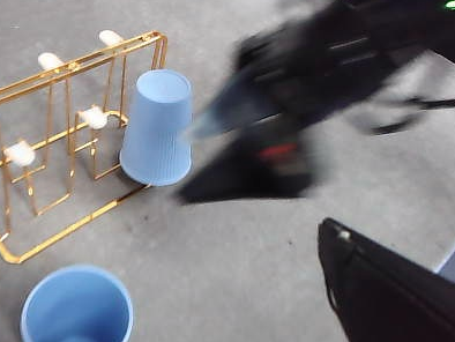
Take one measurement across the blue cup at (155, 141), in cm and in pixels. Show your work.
True span ≈ 12.6 cm
Opposite edges: (155, 71), (155, 185)
Span in the image = 185 - 71 = 114 px
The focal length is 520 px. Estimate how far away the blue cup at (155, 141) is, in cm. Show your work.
Distance = focal length * true span / span in the image = 520 * 12.6 / 114 = 57.5 cm
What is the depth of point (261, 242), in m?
0.597
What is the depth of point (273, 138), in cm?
31.1
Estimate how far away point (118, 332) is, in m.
0.440
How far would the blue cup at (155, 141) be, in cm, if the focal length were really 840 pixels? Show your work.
Distance = focal length * true span / span in the image = 840 * 12.6 / 114 = 92.8 cm
